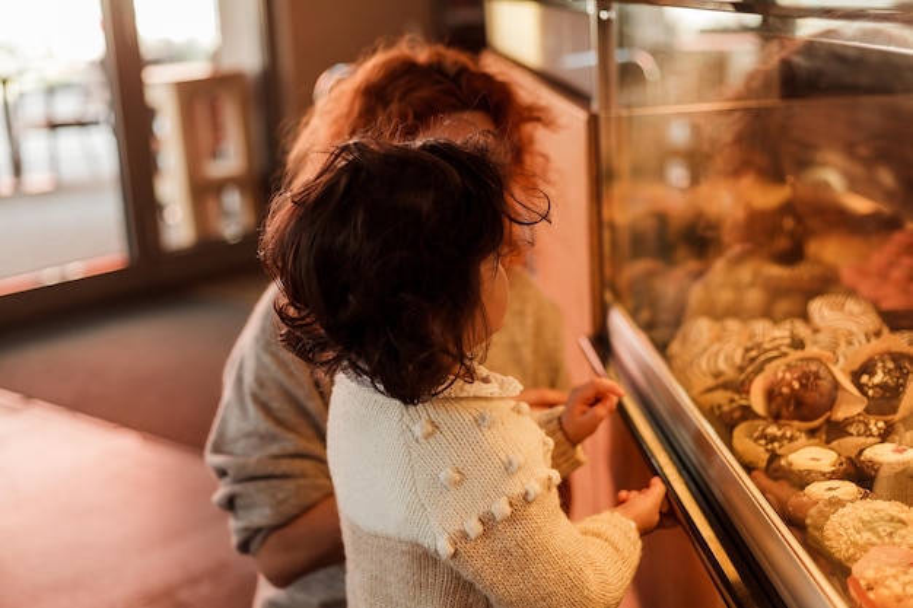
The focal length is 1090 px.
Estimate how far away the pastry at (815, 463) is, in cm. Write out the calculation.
Endpoints: (767, 473), (845, 457)
Real size ≈ 9.3 cm
Size in pixels = √((845 - 767)² + (473 - 457)²) = 80 px
Distance from the camera = focal length × real size / size in pixels = 1090 × 9.3 / 80 = 126.7 cm
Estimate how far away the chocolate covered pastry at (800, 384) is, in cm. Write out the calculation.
Endpoints: (748, 399), (866, 399)
Real size ≈ 15.5 cm
Size in pixels = 866 - 748 = 118 px
Distance from the camera = focal length × real size / size in pixels = 1090 × 15.5 / 118 = 143.2 cm
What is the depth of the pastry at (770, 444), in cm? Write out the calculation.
Endpoints: (731, 441), (809, 441)
Real size ≈ 9.8 cm
Size in pixels = 809 - 731 = 78 px
Distance from the camera = focal length × real size / size in pixels = 1090 × 9.8 / 78 = 136.9 cm
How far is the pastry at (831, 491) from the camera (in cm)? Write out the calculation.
Endpoints: (802, 491), (867, 490)
Real size ≈ 7.1 cm
Size in pixels = √((867 - 802)² + (491 - 490)²) = 65 px
Distance from the camera = focal length × real size / size in pixels = 1090 × 7.1 / 65 = 119.1 cm
